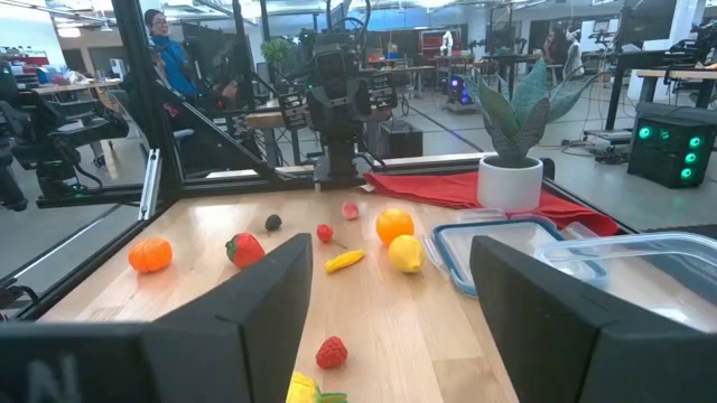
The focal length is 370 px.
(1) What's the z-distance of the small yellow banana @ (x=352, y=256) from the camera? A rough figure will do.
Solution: The small yellow banana @ (x=352, y=256) sits 19 in from the camera.
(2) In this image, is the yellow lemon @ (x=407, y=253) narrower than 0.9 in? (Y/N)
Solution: N
